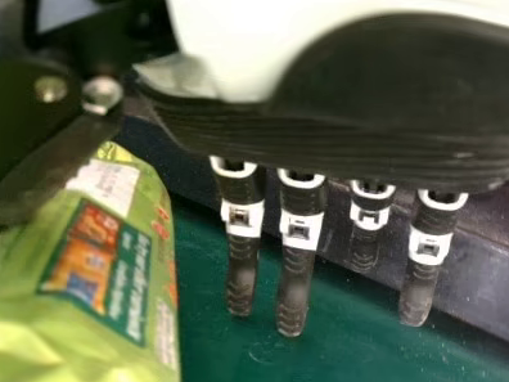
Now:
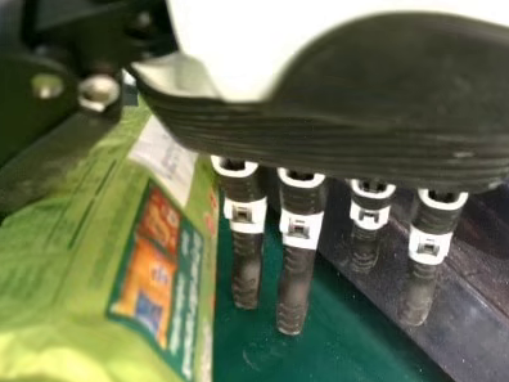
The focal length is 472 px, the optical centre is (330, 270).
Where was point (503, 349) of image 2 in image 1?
[501, 275]
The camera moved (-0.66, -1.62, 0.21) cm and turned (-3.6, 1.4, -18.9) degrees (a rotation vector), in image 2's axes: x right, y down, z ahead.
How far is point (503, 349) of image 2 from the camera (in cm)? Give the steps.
Same point in image 1: (501, 275)
Lens distortion: too large to triangulate
Depth ≈ 14.7 cm
